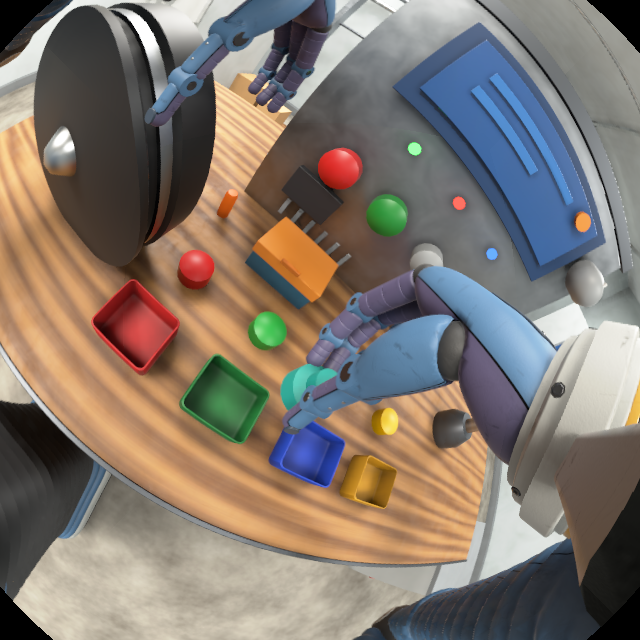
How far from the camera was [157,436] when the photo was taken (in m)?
0.263

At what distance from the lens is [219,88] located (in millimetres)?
637

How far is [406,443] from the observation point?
0.542 meters

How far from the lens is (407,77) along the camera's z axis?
0.233m

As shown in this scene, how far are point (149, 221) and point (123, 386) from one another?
21.7cm

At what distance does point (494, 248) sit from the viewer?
15.46 inches

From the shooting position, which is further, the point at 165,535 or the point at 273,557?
the point at 273,557

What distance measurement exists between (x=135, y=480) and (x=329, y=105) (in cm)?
64.7

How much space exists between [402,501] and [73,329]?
725mm

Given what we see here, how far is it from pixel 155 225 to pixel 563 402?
12.87 inches

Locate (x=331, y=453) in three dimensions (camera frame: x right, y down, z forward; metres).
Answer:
(0.020, 0.231, 0.393)

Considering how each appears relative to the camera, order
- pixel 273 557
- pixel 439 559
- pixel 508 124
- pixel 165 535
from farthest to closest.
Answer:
pixel 273 557 → pixel 165 535 → pixel 439 559 → pixel 508 124

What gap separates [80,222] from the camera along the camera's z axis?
22.6 cm

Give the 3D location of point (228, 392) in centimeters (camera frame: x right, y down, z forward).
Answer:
(-13.7, 10.9, 34.8)

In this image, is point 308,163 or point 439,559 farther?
point 439,559

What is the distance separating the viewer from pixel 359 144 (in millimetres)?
363

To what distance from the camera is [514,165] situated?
0.838ft

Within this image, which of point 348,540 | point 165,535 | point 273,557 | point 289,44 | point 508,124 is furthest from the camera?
point 273,557

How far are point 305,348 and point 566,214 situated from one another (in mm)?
552

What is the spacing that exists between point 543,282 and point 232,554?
5.157ft

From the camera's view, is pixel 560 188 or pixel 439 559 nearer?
pixel 560 188

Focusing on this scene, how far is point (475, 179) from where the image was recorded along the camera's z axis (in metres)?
0.310

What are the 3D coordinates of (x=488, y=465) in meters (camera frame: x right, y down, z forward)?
(2.471, 2.133, 2.660)
